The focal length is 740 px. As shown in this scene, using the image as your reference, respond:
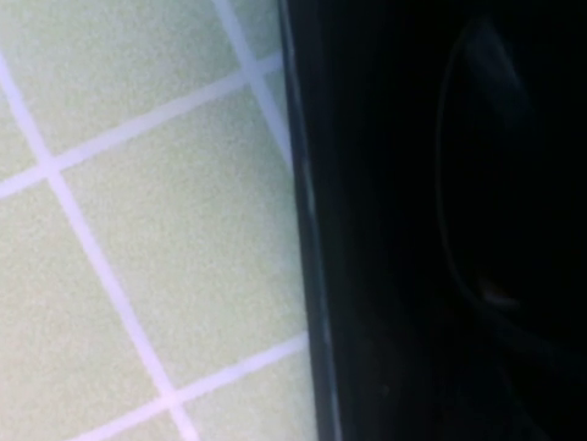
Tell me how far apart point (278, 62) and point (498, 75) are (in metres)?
0.037

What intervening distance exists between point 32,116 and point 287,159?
4.4 centimetres

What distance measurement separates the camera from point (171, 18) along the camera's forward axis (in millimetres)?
125

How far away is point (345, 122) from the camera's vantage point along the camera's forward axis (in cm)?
11.0

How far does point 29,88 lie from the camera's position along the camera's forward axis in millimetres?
126

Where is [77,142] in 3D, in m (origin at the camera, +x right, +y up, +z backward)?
(-0.037, 0.013, -0.127)

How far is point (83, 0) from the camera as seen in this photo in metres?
0.124

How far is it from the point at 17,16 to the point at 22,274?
4.3cm

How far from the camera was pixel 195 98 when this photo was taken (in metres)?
0.127

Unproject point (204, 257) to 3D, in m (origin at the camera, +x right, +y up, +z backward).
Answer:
(-0.016, -0.006, -0.130)

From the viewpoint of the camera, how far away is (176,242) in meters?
0.129

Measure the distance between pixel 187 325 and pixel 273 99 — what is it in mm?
43

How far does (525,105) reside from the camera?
110mm

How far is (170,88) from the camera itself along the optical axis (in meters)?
0.126

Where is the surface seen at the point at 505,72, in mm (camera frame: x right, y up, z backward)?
(31, 22, -110)

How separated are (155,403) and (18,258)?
3.5 cm

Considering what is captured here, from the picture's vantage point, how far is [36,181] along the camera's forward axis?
5.03 inches

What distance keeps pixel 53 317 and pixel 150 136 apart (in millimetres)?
37
